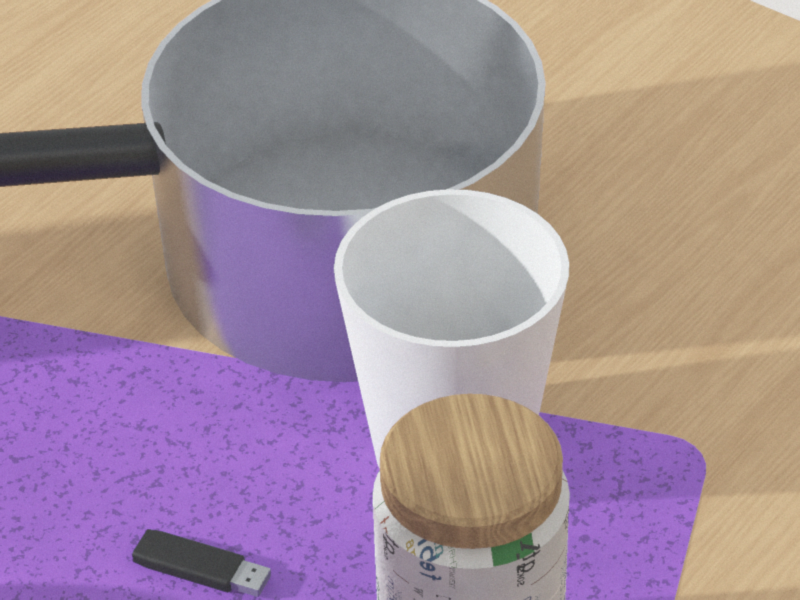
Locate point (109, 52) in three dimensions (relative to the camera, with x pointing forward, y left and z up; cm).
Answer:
(122.6, 14.3, 12.2)

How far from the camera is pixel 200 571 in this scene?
967mm

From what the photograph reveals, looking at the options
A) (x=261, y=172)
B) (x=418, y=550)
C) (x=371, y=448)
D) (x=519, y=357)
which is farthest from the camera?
(x=261, y=172)

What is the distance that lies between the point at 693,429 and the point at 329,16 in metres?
0.256

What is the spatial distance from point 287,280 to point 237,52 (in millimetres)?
147

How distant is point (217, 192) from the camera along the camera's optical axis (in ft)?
3.276

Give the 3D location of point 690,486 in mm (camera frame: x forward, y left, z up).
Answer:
(1004, -117, -75)

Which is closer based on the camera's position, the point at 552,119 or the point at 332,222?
the point at 332,222

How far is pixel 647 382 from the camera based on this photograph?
104.9 cm

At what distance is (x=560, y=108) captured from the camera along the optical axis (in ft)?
3.891

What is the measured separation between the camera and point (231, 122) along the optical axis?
3.730 feet

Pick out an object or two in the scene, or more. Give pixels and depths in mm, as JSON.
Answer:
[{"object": "cup", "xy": [449, 294], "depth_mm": 1009}, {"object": "USB stick", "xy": [199, 563], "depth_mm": 970}]

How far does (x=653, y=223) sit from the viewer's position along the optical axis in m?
1.124

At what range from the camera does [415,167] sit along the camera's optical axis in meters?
1.149

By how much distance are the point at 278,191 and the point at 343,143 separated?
0.045 metres

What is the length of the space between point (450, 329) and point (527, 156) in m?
0.079

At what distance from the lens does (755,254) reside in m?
1.107

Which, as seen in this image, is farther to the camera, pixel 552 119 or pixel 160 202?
pixel 552 119
